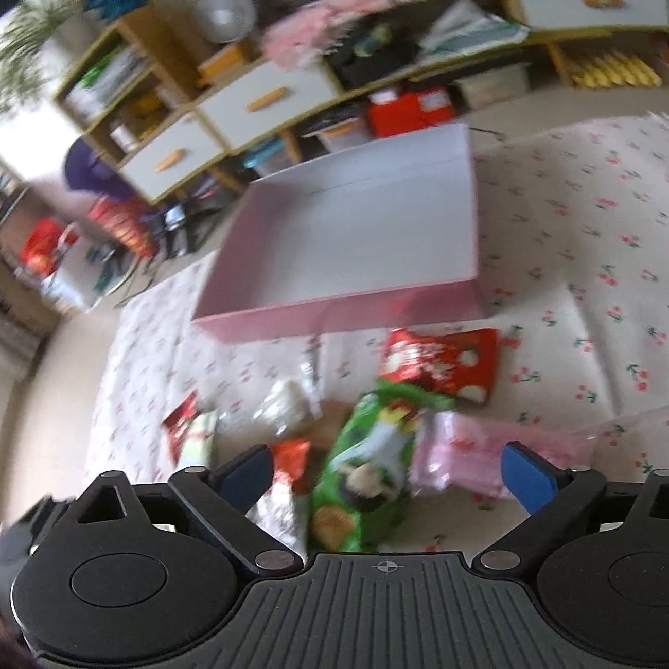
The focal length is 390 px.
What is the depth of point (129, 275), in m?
1.361
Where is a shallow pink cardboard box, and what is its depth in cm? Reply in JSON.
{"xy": [360, 238], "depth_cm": 34.2}
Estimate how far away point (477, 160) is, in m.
0.339
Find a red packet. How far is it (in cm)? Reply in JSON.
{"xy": [457, 365], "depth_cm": 23.2}
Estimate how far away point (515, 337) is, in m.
0.244
